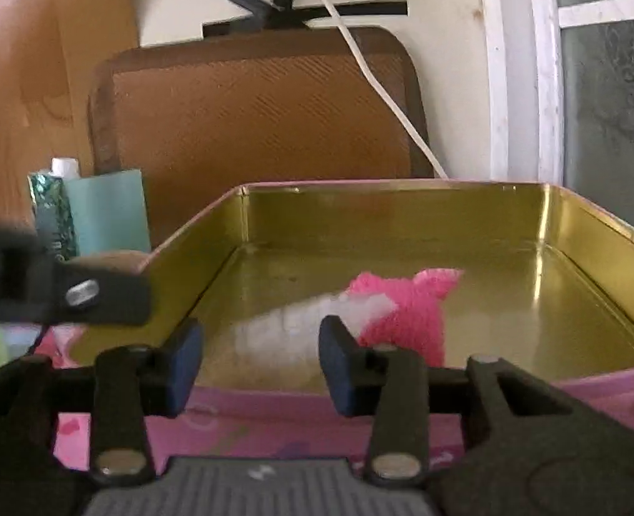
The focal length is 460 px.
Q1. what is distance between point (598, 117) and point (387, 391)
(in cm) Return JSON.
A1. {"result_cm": 46.1}

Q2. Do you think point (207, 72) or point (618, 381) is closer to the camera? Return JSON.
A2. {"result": "point (618, 381)"}

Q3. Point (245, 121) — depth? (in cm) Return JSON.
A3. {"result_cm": 46.5}

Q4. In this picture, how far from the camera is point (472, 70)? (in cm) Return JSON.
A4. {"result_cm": 51.4}

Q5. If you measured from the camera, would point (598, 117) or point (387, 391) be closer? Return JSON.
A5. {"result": "point (387, 391)"}

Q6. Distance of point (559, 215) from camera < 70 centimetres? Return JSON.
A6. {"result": true}

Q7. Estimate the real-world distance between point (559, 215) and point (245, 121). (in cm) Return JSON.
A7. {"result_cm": 32.7}

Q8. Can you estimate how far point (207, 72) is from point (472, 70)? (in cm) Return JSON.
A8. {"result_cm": 31.6}

